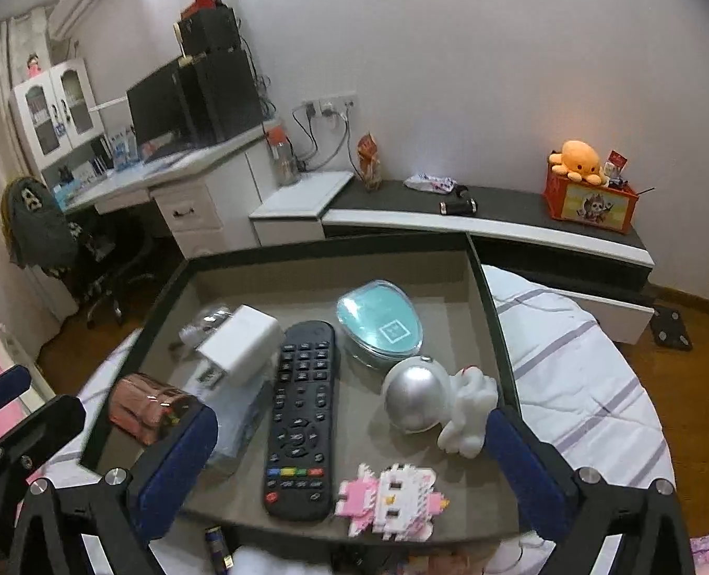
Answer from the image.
the black remote located at x=301, y=419 depth: 19 centimeters
the white charger located at x=238, y=346-the dark tray located at x=505, y=357 closer to camera: the dark tray
estimated 3D distance, the rose-gold metal can located at x=147, y=414 to the black remote located at x=301, y=419: 10 centimeters
extra depth of the rose-gold metal can located at x=147, y=414 over the spot at x=418, y=571: 5 centimeters
depth to the teal oval case located at x=382, y=320: 23 centimeters
camera-to-spot at x=468, y=146 distance: 111 centimeters
depth to the spot at x=347, y=148: 128 centimeters
spatial distance the white charger located at x=238, y=346 to the teal oval case located at x=382, y=320: 10 centimeters
